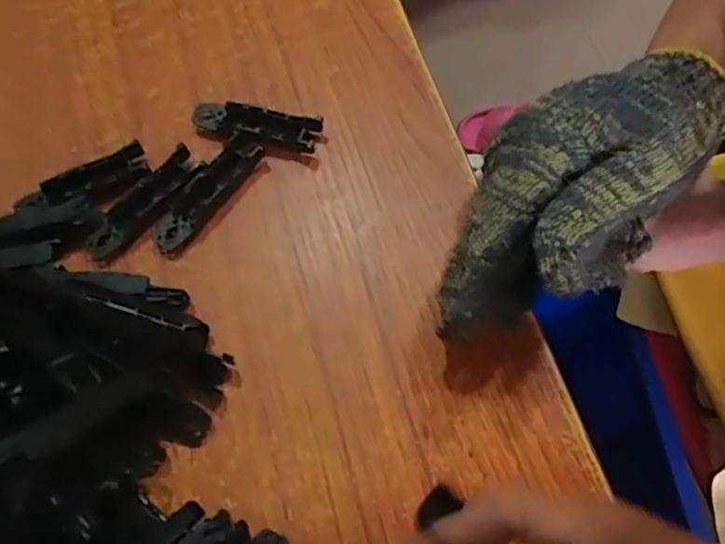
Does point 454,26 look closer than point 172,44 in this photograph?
No

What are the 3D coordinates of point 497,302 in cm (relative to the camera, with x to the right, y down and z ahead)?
(4.9, 1.1, 21.5)

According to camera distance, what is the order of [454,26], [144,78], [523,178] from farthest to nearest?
[454,26] → [144,78] → [523,178]

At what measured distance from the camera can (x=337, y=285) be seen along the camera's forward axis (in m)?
0.267

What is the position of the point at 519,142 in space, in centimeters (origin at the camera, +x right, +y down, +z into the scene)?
(6.0, -4.9, 22.6)

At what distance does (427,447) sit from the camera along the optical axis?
237 mm

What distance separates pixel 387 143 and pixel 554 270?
12.4 cm

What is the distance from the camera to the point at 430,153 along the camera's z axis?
0.289 metres

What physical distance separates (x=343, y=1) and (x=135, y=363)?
0.737ft

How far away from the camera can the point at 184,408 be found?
239mm

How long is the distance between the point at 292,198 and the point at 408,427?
118mm

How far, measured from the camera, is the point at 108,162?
0.936 feet

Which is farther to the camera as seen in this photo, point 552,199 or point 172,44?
point 172,44

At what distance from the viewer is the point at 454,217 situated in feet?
0.896

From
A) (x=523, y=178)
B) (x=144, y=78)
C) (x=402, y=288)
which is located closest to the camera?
(x=523, y=178)

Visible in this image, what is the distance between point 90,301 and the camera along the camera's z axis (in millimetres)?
239

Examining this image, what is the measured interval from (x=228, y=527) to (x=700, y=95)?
23.7 cm

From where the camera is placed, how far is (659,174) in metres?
0.218

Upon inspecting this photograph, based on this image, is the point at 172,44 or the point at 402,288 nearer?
the point at 402,288

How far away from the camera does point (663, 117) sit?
22.0cm

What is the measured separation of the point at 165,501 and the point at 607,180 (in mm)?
209

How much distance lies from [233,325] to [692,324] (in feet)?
1.210

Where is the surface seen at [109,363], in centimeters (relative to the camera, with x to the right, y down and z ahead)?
(-10.1, 3.6, 23.6)
